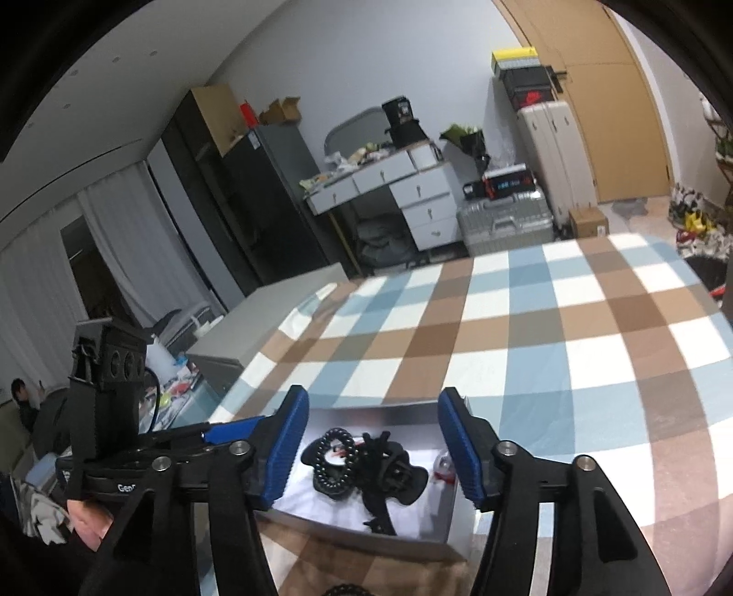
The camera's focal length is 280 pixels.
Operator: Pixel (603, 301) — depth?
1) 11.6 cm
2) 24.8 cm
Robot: 2
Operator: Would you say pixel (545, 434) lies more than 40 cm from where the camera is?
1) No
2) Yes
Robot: 1
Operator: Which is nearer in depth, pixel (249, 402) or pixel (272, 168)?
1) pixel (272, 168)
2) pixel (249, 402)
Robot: 2
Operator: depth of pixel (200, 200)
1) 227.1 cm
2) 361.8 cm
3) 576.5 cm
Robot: 1
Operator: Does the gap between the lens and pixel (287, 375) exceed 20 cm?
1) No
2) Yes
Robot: 2
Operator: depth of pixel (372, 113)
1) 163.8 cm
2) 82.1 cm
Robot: 1
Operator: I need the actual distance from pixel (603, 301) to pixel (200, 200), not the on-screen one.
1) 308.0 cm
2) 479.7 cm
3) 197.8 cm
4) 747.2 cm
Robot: 1
